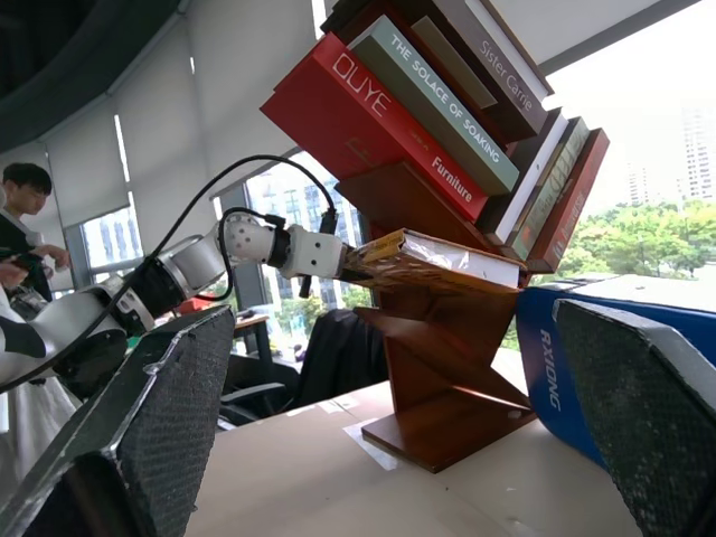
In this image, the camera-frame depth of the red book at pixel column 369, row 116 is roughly 40.1 centimetres.
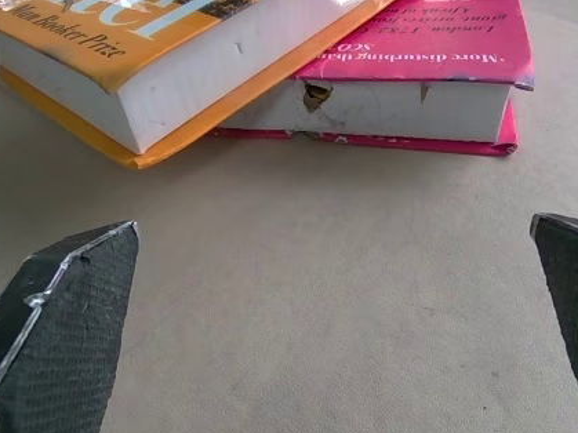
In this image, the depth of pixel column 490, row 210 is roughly 16.0 centimetres.
